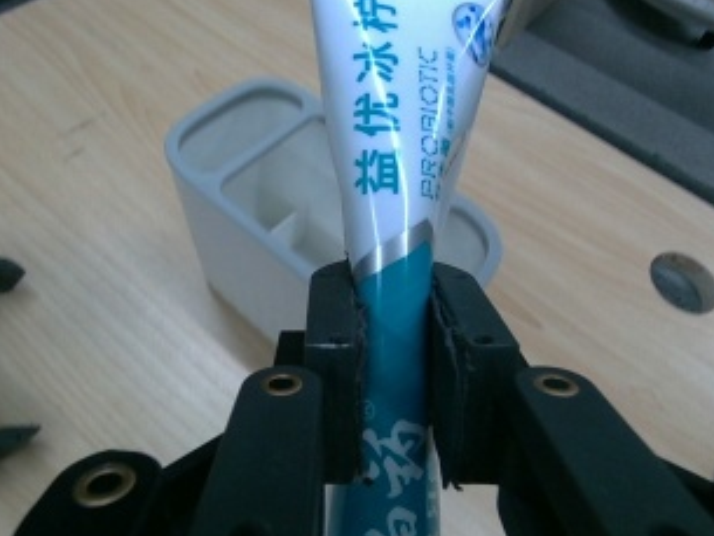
- pixel (12, 375) depth estimate: 27.2 cm
- further back: pixel (572, 38) or pixel (424, 120): Pixel (572, 38)
- true distance the white-and-teal toothpaste tube at (408, 141) to pixel (209, 321): 23.8 cm
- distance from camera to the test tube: No test tube in this image
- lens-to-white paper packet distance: Not visible
